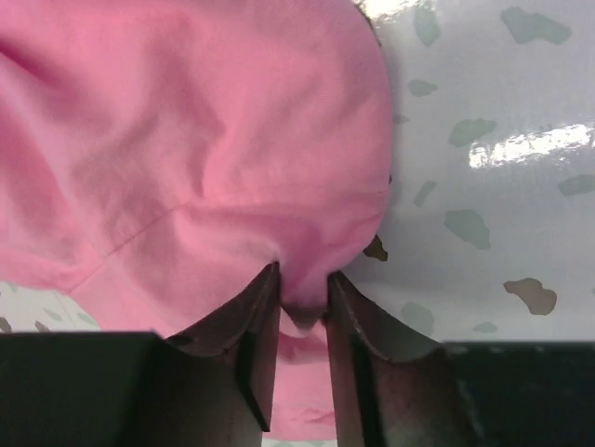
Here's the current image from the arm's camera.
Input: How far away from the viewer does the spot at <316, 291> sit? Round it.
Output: Roughly 6 inches.
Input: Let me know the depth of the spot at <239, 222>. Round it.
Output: I'd estimate 6 inches.
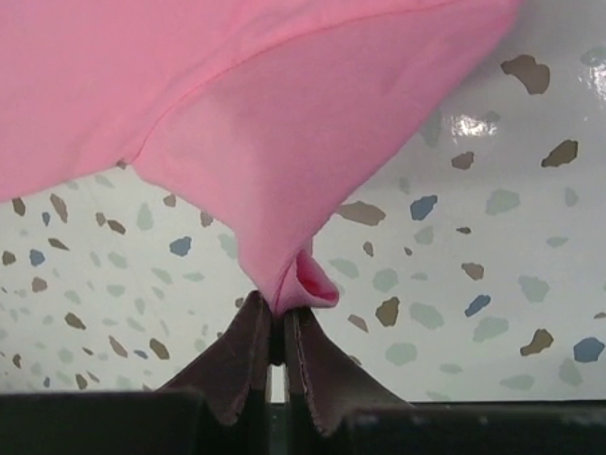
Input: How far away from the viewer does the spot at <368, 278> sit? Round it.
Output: Roughly 11 inches.
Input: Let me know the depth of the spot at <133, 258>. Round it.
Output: I'd estimate 13 inches.
